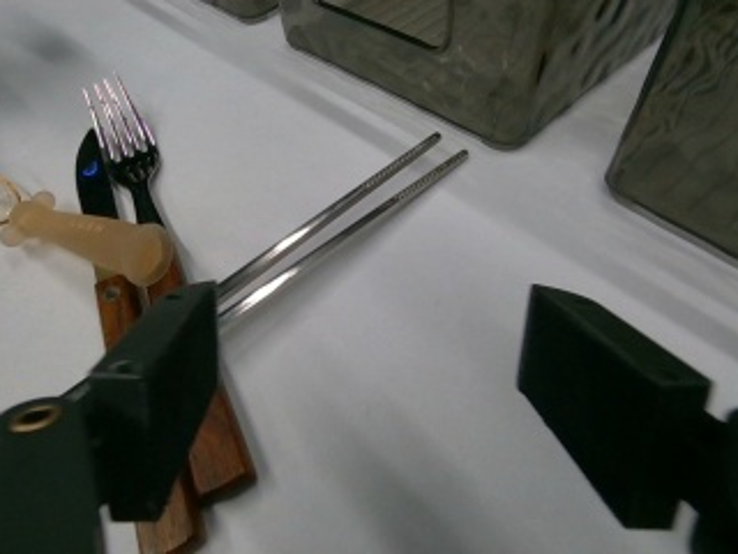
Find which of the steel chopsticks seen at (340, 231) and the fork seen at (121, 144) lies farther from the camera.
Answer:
the fork
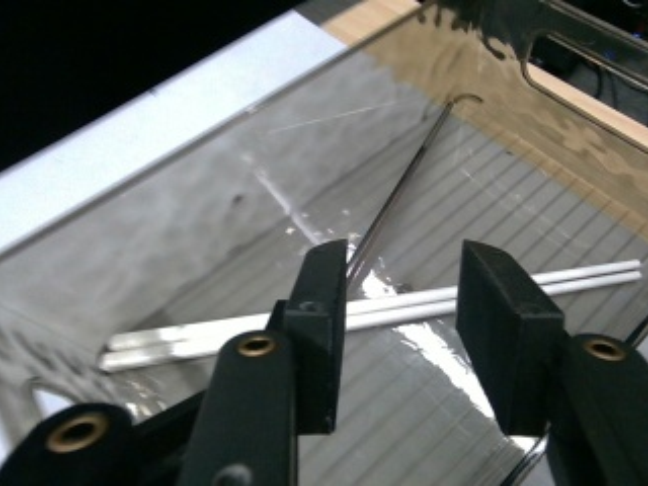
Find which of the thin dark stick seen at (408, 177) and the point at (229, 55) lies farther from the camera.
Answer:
the point at (229, 55)
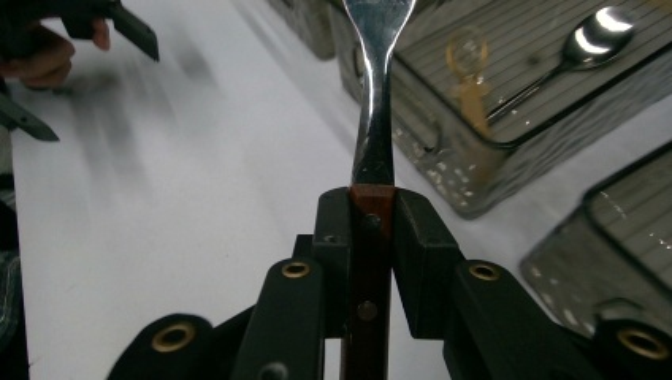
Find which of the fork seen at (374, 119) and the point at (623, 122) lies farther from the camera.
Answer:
the point at (623, 122)
